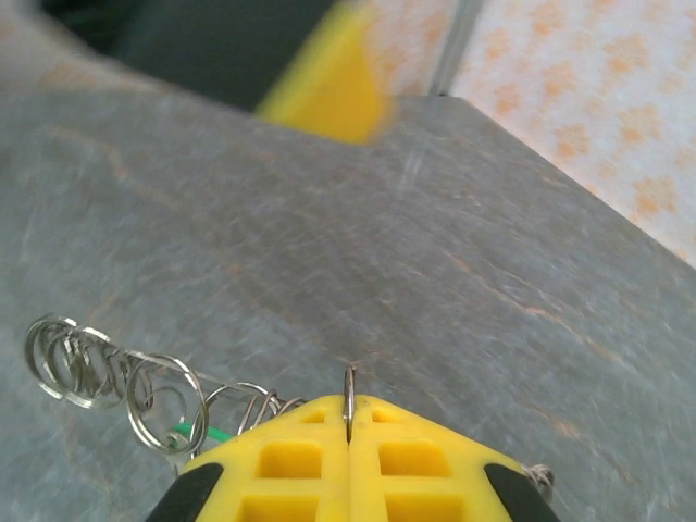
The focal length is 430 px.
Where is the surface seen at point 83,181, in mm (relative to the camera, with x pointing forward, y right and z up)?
(375, -239, 68)

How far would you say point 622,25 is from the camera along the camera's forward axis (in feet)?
1.791

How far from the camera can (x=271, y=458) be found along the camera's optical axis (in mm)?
71

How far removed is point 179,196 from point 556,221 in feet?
1.391

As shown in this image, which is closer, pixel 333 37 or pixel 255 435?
pixel 255 435

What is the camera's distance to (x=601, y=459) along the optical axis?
28.4 cm

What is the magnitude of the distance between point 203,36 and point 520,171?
1.893 ft

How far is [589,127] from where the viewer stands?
0.601m

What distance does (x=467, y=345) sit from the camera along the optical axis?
13.09 inches

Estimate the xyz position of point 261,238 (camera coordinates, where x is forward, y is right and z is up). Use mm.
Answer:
(371, -79, 16)

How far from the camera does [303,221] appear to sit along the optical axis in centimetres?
40.2

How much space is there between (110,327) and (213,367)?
73 millimetres

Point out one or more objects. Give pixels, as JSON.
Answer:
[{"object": "keyring", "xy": [109, 368]}]

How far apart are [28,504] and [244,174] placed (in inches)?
12.42

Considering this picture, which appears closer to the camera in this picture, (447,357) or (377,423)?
(377,423)

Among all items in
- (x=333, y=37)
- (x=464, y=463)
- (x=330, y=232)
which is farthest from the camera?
(x=330, y=232)

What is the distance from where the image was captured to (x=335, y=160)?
502mm

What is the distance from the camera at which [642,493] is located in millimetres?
272
